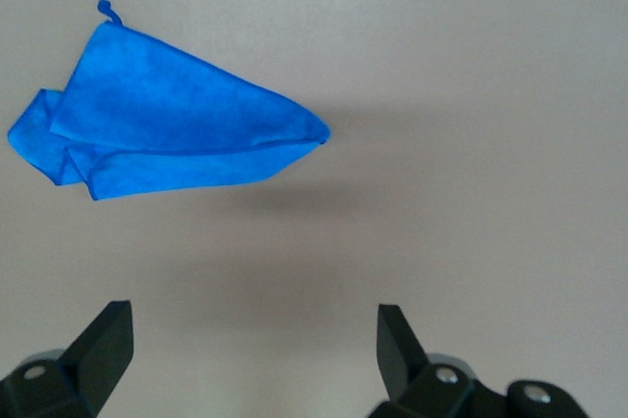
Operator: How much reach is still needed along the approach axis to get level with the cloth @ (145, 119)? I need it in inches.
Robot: 12.2 inches.
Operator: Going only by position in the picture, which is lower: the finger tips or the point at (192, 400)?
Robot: The point at (192, 400).
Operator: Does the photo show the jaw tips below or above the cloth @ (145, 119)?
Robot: Below.
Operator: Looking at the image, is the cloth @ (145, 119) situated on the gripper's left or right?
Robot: Left.
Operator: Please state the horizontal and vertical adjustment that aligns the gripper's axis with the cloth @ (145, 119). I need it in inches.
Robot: Left: 5.6 inches, up: 2.8 inches.
